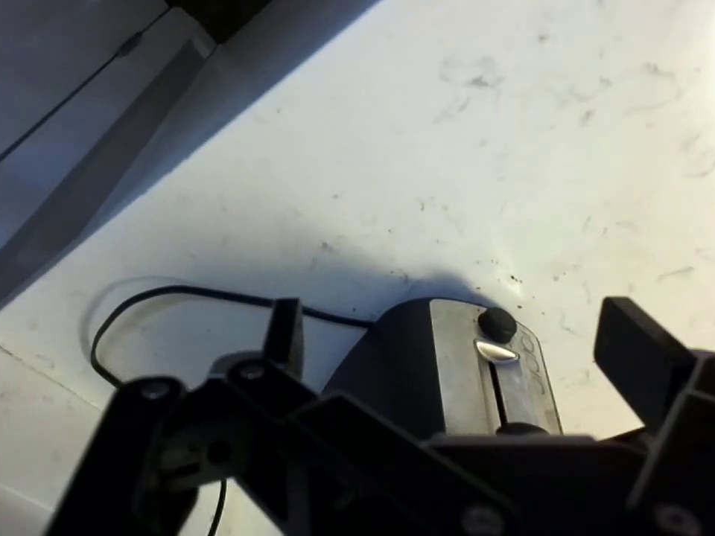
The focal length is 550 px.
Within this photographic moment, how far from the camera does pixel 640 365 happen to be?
13.7 centimetres

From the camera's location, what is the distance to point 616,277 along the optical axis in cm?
43.4

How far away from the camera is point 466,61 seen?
12.95 inches

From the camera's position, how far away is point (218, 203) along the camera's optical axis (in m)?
0.401

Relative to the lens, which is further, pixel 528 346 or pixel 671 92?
pixel 528 346

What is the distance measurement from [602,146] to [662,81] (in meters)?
0.049

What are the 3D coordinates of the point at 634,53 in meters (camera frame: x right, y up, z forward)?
(0.162, 0.126, 0.324)

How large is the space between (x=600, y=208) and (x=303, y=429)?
1.182ft

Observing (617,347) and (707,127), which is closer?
(617,347)

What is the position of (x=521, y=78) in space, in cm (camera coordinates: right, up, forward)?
(10.0, 11.6, 33.5)

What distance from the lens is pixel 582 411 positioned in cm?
54.1

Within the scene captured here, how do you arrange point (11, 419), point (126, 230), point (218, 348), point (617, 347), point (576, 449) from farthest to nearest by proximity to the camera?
point (11, 419)
point (218, 348)
point (126, 230)
point (617, 347)
point (576, 449)

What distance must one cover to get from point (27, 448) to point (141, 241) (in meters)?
0.359

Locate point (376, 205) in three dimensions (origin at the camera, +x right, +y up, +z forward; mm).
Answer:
(14, 45, 398)

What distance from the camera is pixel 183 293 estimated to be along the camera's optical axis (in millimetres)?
454

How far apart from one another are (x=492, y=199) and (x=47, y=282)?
368 millimetres

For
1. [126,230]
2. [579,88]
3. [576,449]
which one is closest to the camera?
[576,449]

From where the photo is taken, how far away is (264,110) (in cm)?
35.3

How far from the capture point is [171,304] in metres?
0.468

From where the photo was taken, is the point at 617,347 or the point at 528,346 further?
the point at 528,346

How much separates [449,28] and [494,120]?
66 millimetres

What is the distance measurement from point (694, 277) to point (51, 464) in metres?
0.694

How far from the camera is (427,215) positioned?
402mm
